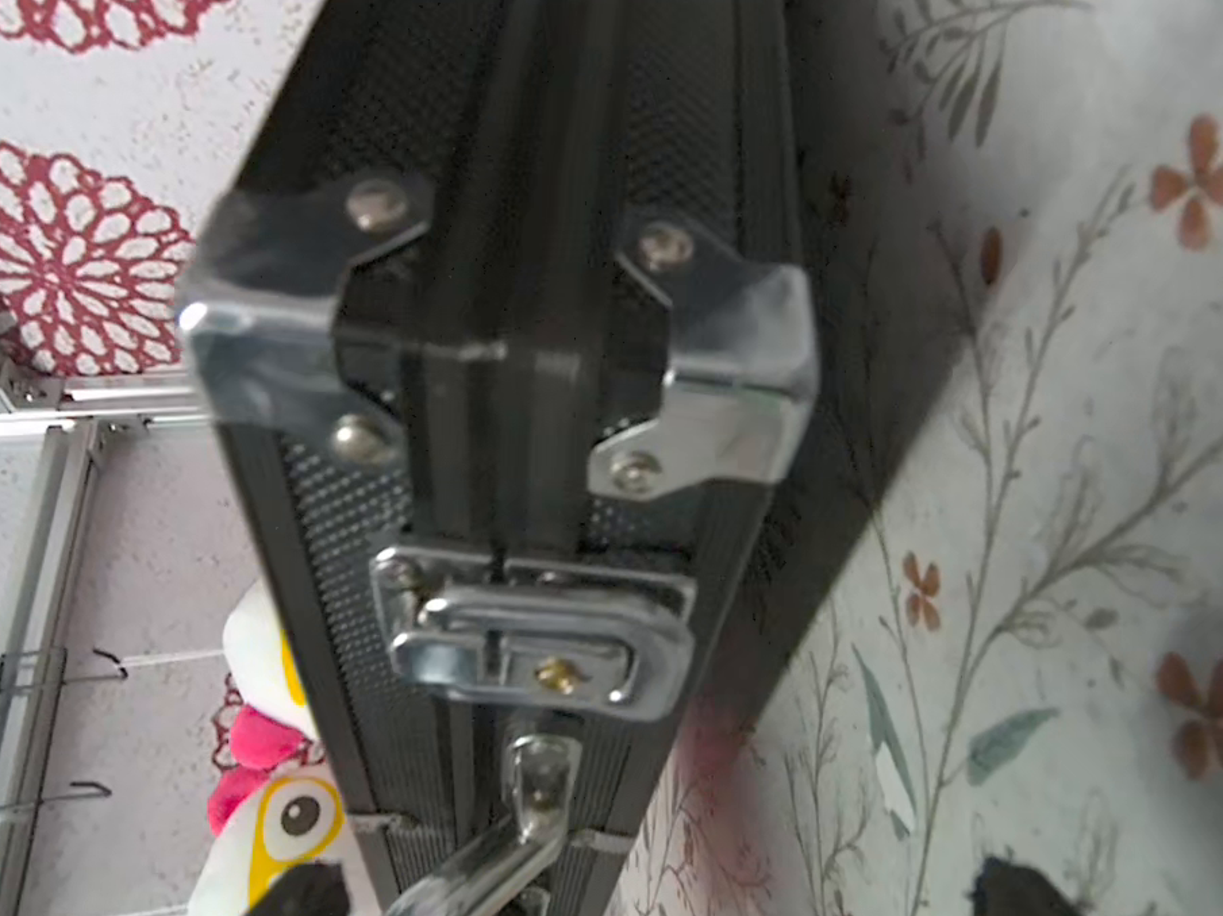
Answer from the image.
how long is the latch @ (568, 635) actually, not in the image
Maybe 4.3 centimetres.

